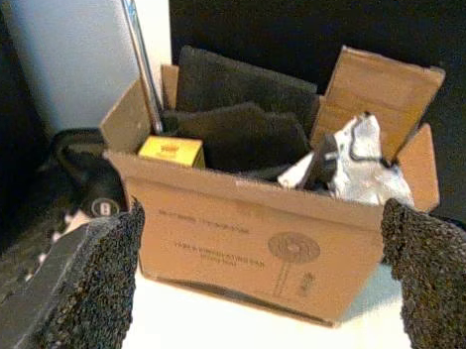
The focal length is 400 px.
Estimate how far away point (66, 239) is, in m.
0.083
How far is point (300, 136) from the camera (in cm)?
57.9
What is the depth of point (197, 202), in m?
0.611
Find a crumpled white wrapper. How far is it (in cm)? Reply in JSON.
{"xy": [358, 163], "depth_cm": 56.4}
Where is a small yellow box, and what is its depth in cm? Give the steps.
Pixel: (171, 150)
Edges: (140, 148), (202, 154)
Size in pixels = sqrt((202 - 140)**2 + (154 - 148)**2) = 62 px
True size ~ 10.1 cm
Depth = focal length * true size / size in pixels = 400 * 10.1 / 62 = 65.2 cm
